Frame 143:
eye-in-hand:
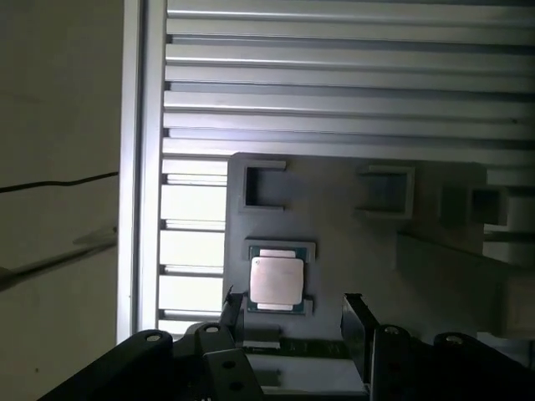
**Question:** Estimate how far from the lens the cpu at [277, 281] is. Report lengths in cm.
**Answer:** 26.3 cm

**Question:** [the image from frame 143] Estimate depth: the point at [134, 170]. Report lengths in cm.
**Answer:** 28.4 cm

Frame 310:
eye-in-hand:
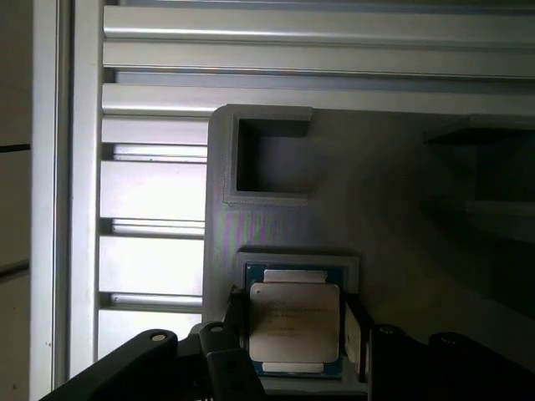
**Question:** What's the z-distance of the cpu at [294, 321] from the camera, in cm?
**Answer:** 15.4 cm

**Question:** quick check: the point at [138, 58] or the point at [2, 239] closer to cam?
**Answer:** the point at [138, 58]

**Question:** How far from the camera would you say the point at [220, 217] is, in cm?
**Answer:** 16.5 cm

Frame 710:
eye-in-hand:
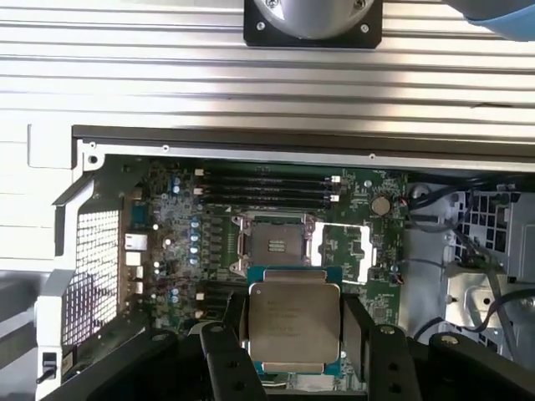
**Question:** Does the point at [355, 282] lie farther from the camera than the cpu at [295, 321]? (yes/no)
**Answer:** yes

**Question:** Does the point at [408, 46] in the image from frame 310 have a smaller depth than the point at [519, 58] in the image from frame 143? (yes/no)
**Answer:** yes

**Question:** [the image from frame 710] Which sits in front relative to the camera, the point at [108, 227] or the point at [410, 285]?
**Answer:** the point at [108, 227]

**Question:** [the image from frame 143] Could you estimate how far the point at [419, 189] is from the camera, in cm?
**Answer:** 27.4 cm

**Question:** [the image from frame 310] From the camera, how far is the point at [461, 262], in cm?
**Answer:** 16.4 cm

